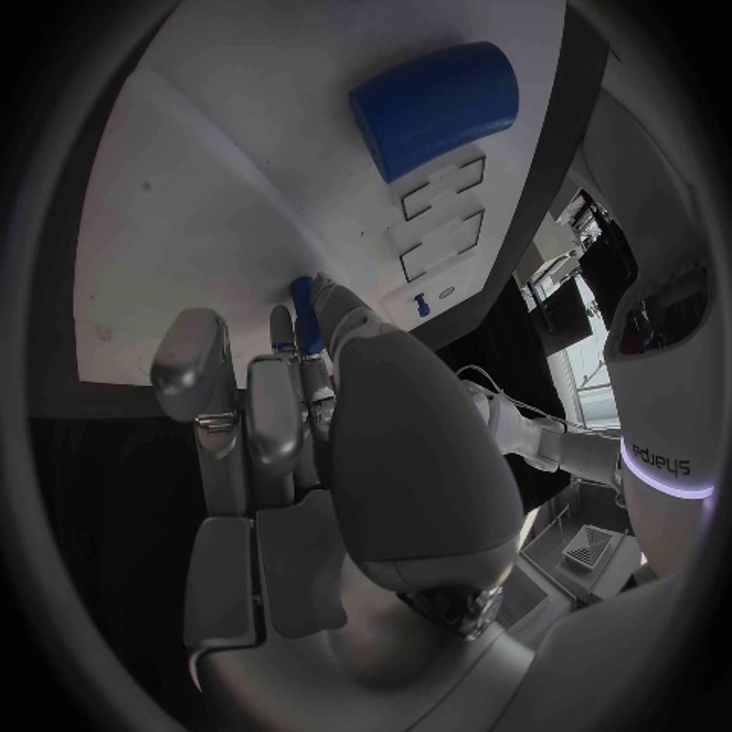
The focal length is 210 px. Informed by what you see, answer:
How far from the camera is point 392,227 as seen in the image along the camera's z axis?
0.13 m

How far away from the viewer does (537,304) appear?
1143mm

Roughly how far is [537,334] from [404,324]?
58.58 inches

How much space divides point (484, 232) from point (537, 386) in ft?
5.04

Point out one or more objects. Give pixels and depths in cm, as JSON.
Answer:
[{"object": "small blue plastic peg", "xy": [305, 313], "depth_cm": 12.0}]

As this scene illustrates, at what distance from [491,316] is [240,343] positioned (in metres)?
1.54

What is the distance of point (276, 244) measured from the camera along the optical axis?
9.4 cm

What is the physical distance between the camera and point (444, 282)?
0.23 meters

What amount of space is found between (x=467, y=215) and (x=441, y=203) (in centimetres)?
2.6

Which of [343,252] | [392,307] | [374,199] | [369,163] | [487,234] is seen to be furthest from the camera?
[392,307]

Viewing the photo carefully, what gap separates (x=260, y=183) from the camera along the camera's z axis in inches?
2.59

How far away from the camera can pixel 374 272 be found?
0.17 m

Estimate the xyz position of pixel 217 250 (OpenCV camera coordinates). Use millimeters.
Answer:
(-68, -44, 78)

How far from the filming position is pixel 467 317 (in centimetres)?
47.2

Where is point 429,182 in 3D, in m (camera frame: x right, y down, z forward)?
(0.038, -0.081, 0.092)

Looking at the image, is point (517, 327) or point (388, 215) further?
point (517, 327)

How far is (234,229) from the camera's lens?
0.07m

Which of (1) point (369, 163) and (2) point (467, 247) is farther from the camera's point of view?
(2) point (467, 247)
